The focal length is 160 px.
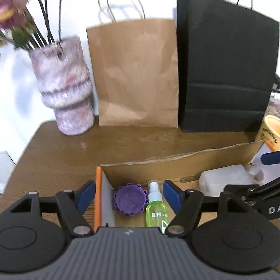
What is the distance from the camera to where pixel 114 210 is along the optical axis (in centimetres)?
24.1

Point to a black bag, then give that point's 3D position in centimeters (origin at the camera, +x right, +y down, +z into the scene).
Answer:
(225,73), at (18.9, -14.5, 29.4)

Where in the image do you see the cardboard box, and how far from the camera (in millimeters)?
(173, 160), 245 millimeters

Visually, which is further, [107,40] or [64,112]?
[64,112]

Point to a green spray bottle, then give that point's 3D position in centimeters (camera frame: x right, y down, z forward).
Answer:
(155, 212), at (2.3, 10.3, 21.2)

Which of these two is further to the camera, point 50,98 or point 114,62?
point 114,62

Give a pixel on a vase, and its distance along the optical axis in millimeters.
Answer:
(63, 90), 307 millimeters

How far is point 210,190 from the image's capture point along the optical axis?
0.739 ft

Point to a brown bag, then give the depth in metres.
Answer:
[137,75], 0.344 metres

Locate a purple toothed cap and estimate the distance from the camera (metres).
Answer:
(129, 201), 0.235 metres

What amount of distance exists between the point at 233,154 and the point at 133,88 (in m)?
0.26

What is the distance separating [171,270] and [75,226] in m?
0.04

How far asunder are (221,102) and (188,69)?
116mm

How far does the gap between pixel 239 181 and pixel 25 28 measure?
1.569 ft

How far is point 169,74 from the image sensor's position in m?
0.34

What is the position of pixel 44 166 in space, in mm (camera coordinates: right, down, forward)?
(-220, 61, 321)

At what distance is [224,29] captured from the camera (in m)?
0.23

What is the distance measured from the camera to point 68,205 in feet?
0.25

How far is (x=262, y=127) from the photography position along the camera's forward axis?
30.2 centimetres

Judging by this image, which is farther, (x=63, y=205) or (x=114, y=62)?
(x=114, y=62)

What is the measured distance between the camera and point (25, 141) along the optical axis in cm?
56.0

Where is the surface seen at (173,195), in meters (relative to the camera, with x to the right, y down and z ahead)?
(0.026, 0.042, 0.115)

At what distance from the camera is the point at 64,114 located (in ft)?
1.18
